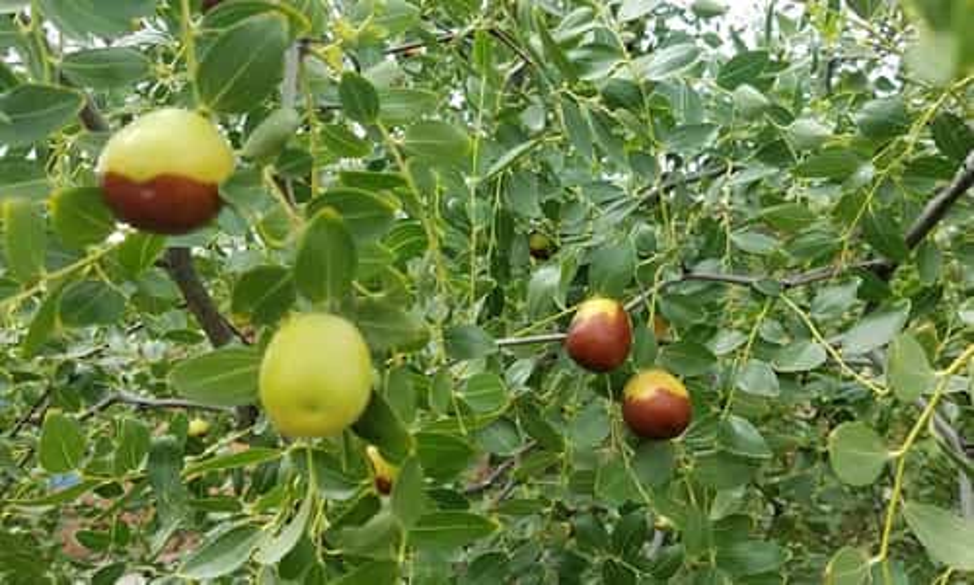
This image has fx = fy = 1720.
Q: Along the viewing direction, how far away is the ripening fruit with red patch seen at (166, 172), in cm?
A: 46.2cm
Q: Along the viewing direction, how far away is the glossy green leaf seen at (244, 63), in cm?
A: 46.7cm
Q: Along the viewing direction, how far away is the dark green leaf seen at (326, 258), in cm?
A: 45.1cm
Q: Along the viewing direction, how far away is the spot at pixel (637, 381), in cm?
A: 68.6cm
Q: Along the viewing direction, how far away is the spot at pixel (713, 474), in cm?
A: 69.4cm
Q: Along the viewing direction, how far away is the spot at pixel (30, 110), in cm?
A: 49.8cm
